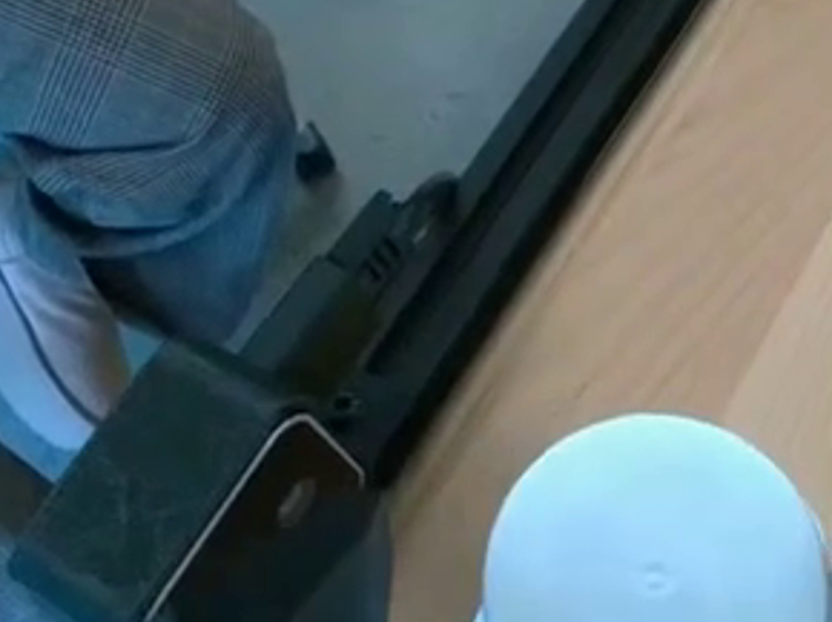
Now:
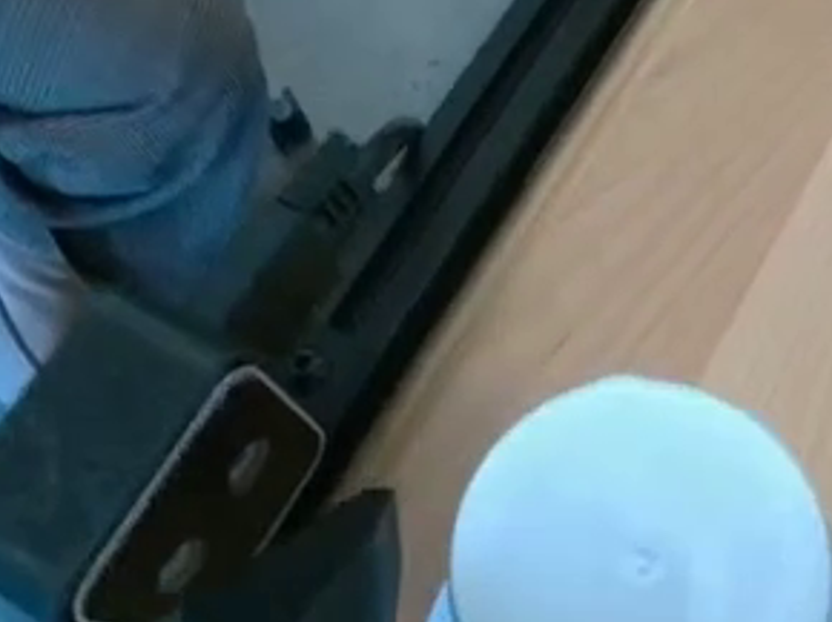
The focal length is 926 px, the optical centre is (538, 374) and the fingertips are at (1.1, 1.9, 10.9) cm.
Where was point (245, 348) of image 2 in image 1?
[297, 395]
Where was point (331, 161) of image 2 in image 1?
[375, 219]
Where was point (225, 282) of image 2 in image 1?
[274, 334]
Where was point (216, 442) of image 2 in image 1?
[269, 482]
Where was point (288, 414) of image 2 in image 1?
[333, 455]
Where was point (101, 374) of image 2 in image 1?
[167, 417]
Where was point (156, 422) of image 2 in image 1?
[217, 464]
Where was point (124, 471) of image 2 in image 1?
[188, 509]
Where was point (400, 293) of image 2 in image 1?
[433, 339]
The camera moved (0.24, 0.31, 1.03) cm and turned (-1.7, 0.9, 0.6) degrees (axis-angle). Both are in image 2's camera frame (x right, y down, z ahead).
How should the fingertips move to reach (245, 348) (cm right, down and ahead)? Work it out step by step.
Match in image 1: (297, 395)
Lens distortion: small
Corrected for the turn = (297, 395) rotated by (1.7, -0.9, -0.6) degrees = (282, 370)
Parallax in x = 282 − 245 = 37 px
Pixels from centre = 282 − 538 = -256 px
Depth = (focal length × move right − pixels from centre × move ahead) ÷ parallax = (926 × 0.24 − (-256) × 1.03) ÷ 37 = (222.24 − (-263.68)) ÷ 37 = 485.92 ÷ 37 = 13.1 cm
Right of the camera = (x − centre x) × depth ÷ focal length = (245 − 538) × 13.1 ÷ 926 = -4.1 cm
Down from the camera = (y − centre y) × depth ÷ focal length = (348 − 374) × 13.1 ÷ 926 = -0.4 cm
Offset = (right, down, depth) − fingertips = (-4.1, -0.4, 13.1) − (1.1, 1.9, 10.9) = (-5.2, -2.3, 2.2) cm
Between the fingers? no
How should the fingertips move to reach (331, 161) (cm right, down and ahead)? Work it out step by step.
Match in image 1: (375, 219)
Lens distortion: small
Corrected for the turn = (375, 219) rotated by (1.7, -0.9, -0.6) degrees = (357, 192)
Parallax in y = 192 − 161 = 31 px
Pixels from centre = 192 − 374 = -182 px
Depth = (focal length × move down − pixels from centre × move ahead) ÷ parallax = (926 × 0.31 − (-182) × 1.03) ÷ 31 = (287.06 − (-187.46)) ÷ 31 = 474.52 ÷ 31 = 15.3 cm
Right of the camera = (x − centre x) × depth ÷ focal length = (331 − 538) × 15.3 ÷ 926 = -3.4 cm
Down from the camera = (y − centre y) × depth ÷ focal length = (161 − 374) × 15.3 ÷ 926 = -3.5 cm
Offset = (right, down, depth) − fingertips = (-3.4, -3.5, 15.3) − (1.1, 1.9, 10.9) = (-4.5, -5.4, 4.4) cm
Between the fingers? no
